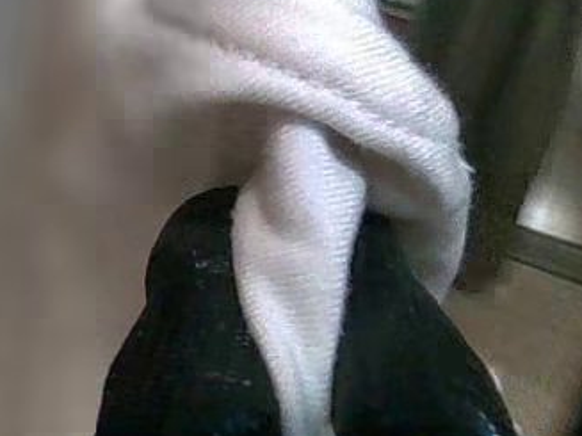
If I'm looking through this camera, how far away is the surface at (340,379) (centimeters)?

6.3 cm

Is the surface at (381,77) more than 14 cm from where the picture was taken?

no

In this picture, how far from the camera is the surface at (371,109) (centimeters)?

6.8 cm

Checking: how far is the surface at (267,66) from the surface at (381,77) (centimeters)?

1.1 cm

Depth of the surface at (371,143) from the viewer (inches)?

2.7 in

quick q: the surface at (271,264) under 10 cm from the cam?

yes

